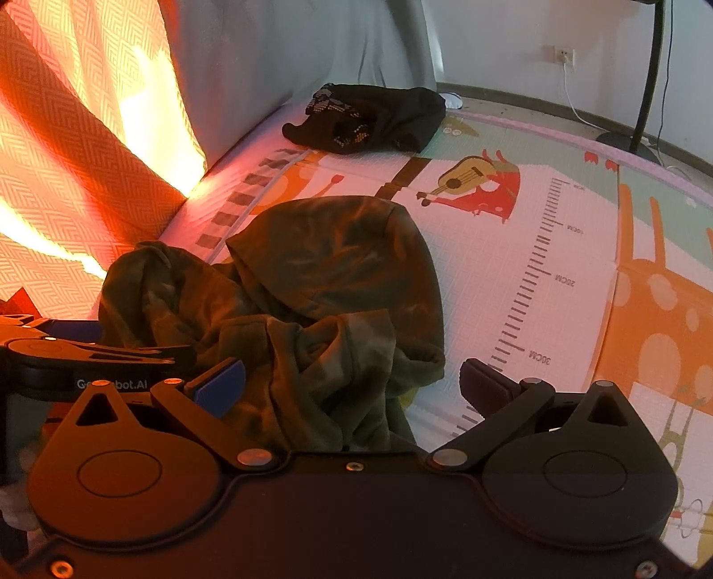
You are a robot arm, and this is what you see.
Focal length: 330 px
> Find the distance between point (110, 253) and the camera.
53.8 cm.
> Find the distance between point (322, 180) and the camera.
53.3 cm.
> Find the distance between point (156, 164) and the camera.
56.3 cm.
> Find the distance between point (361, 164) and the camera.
54.7 cm.
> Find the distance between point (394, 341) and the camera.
29.1 cm.
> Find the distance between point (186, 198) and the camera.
65.6 cm.
